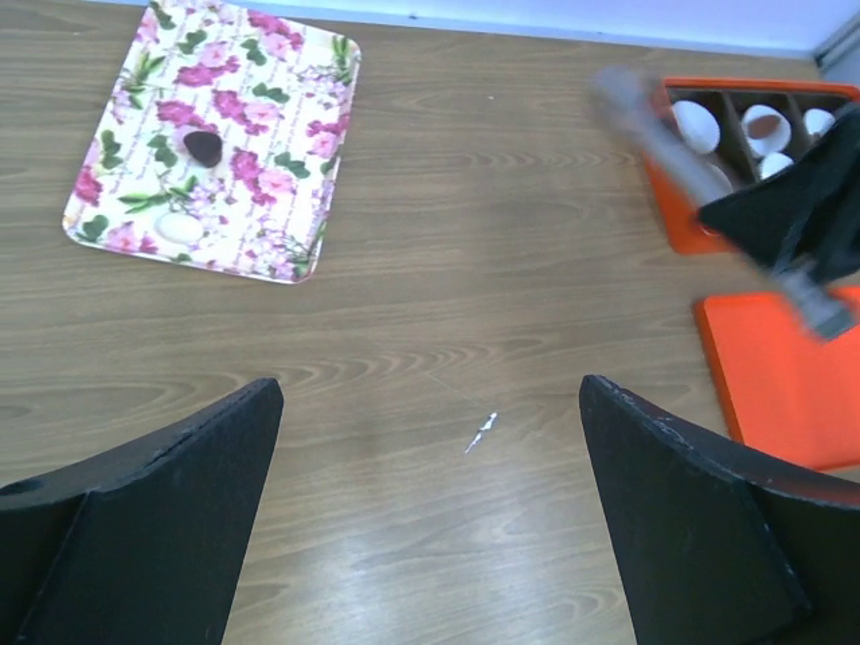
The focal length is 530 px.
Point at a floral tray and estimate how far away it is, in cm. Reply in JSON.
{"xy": [277, 79], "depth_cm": 53.5}
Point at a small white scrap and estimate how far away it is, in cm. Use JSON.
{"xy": [481, 432], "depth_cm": 47.6}
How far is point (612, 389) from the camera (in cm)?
12.8
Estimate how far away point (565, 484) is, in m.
0.48
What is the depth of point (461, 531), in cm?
44.5
